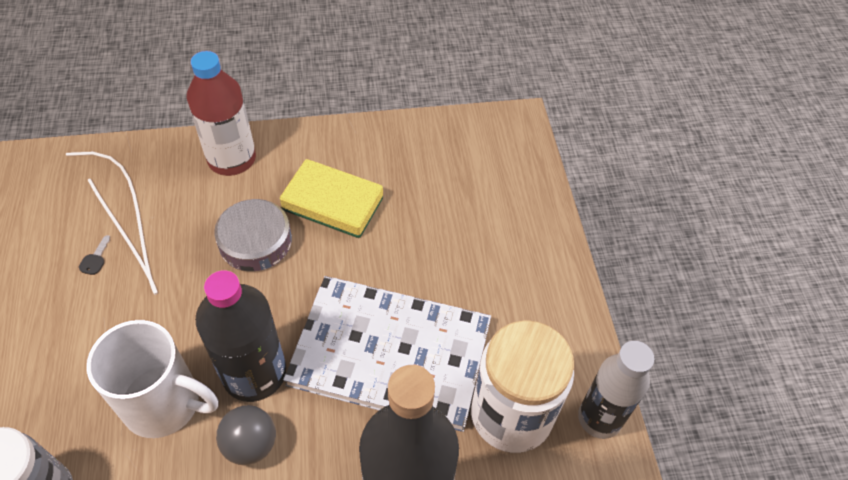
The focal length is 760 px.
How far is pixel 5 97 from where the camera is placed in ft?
6.044

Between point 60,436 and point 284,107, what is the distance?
3.973 ft

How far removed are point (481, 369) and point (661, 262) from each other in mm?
1045

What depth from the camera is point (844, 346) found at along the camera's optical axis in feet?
4.999

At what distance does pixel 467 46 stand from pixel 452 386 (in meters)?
1.383

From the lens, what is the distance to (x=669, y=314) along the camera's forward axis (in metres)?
1.554

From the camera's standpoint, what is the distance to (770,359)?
4.929 ft

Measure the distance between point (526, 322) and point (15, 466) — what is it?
457 millimetres

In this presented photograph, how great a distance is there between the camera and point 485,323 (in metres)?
0.827

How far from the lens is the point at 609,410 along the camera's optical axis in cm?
71.6

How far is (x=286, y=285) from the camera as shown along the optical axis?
2.837 ft

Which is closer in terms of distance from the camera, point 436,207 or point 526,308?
point 526,308

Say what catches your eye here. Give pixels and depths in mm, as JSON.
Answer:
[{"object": "book", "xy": [384, 340], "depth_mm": 812}]

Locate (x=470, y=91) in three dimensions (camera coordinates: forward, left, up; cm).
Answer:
(190.0, -11.7, 37.4)

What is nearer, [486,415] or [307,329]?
[486,415]

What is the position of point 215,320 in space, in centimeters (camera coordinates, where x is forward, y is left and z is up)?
(67.1, 18.5, -7.2)

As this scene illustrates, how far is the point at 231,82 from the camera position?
2.843 ft

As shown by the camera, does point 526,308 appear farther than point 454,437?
Yes
